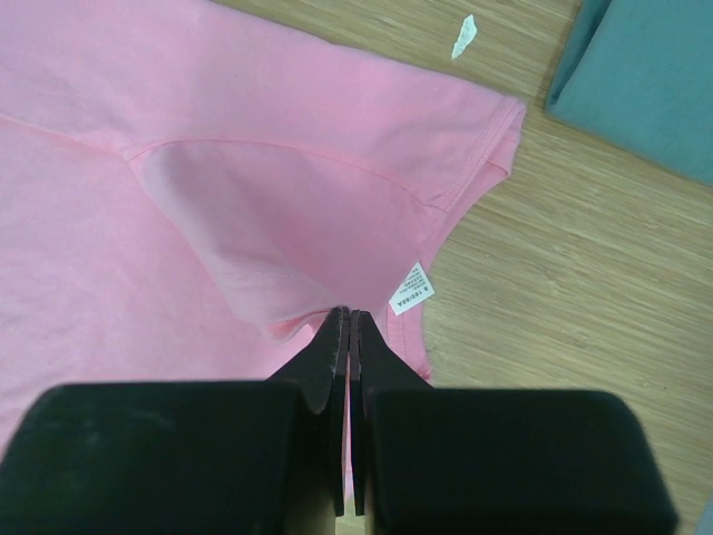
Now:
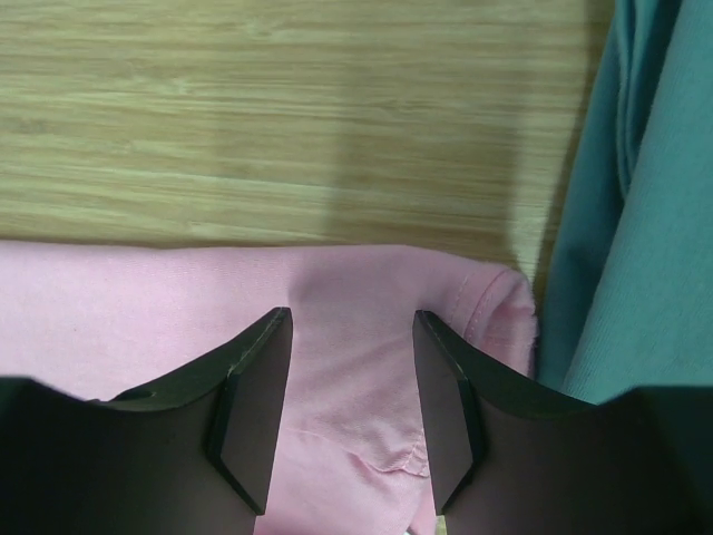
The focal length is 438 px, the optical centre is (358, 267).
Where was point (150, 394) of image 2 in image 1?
on the gripper
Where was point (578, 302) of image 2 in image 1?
[592, 27]
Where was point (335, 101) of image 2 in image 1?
out of view
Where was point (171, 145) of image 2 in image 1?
out of view
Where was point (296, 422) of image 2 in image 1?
[419, 79]
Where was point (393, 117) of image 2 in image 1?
out of view
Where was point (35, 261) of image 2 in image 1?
out of view
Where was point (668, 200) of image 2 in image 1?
out of view
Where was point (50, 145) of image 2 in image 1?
out of view
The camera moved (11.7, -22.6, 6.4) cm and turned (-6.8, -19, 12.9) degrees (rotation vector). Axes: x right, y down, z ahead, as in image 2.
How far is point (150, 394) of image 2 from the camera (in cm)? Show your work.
Match in image 1: it moves with the camera, so can't triangulate
Depth ~ 7.5 cm
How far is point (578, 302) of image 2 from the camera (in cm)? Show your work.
Match in image 1: (592, 27)
Lens distortion: small
With the camera's turn undone = (592, 27) rotated by (6.8, 19, -12.9) degrees = (768, -215)
Shift in y = -215 - 302 = -517 px
Pixels from centre = -215 - 267 = -482 px
Depth = (focal length * move down - pixels from centre * move ahead) / shift = (438 * (-22.6) - (-482) * 6.4) / (-517) = (-9898.8 - (-3084.8)) / (-517) = -6814 / (-517) = 13.2 cm
